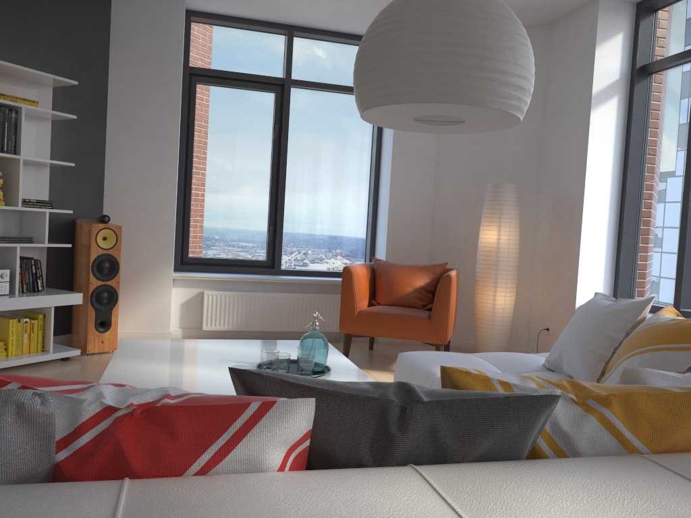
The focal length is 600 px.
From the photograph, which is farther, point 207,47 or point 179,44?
point 207,47

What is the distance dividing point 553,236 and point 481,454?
4.42 metres

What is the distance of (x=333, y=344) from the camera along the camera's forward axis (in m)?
5.63

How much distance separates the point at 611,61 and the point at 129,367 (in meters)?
4.22

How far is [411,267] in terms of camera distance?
5.05 meters

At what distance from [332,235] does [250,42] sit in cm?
203

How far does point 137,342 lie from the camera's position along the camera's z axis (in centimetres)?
303

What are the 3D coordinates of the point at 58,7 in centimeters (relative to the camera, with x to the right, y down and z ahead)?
(-220, -192, 457)

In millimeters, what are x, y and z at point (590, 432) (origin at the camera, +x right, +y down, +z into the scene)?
(436, 309, 1067)

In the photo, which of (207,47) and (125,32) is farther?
(207,47)

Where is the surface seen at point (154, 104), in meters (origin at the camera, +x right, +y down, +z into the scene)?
(-1.63, -1.32, 5.11)

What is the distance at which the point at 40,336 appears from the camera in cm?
426

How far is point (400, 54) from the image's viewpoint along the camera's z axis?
177cm

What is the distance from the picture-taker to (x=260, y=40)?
5765 millimetres

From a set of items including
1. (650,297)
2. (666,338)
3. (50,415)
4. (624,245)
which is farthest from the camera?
(624,245)

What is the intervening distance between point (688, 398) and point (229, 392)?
1587 millimetres

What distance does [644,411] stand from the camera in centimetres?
106

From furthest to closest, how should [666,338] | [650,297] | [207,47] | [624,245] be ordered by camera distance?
[207,47] > [624,245] > [650,297] > [666,338]

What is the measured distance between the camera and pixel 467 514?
0.75 m

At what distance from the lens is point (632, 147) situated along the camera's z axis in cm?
473

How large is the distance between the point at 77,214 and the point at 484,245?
3366 mm

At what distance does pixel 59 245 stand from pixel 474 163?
3.62m

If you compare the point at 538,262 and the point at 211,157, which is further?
the point at 211,157
